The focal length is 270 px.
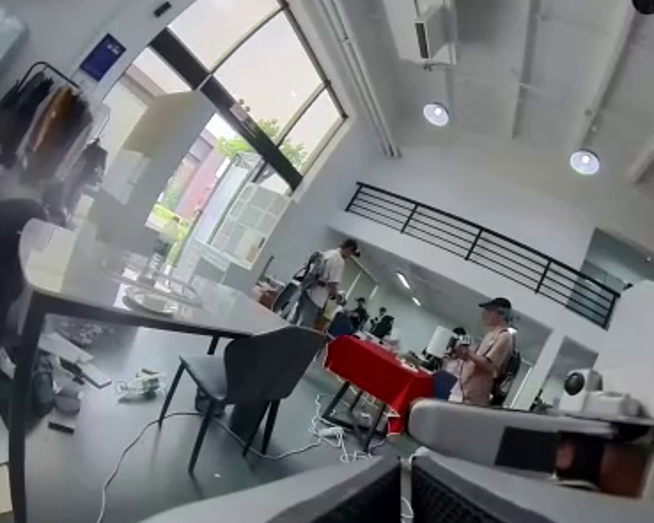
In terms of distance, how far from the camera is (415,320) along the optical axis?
22.044 ft

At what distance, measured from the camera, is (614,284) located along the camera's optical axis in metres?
3.653

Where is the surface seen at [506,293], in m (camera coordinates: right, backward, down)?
(3.221, -4.105, 0.478)

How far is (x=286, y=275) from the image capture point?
5761mm

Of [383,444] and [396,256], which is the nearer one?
[383,444]

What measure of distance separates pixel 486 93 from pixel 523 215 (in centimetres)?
270.6

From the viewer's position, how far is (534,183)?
4.662m

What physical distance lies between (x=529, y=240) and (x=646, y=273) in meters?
3.092

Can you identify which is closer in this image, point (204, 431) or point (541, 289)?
point (204, 431)

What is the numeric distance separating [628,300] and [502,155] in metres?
4.142

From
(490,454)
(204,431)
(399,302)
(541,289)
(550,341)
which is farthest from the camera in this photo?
(399,302)

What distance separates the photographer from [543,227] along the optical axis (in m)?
4.270

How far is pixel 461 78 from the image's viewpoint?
4714 millimetres

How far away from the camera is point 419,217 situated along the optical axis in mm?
5584

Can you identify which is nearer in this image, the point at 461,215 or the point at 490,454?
the point at 490,454

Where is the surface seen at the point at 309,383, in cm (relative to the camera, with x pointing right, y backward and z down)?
(-24.6, -282.0, 134.4)

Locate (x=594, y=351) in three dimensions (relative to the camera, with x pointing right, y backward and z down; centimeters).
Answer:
(464.9, -297.4, 141.0)

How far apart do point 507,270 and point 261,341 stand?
16.423 ft

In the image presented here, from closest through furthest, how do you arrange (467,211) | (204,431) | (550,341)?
(204,431) < (550,341) < (467,211)

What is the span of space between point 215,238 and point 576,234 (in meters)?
6.635

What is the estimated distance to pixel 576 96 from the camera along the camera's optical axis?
10.607ft

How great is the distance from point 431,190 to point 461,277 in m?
2.215

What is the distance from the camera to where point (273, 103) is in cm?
460.5
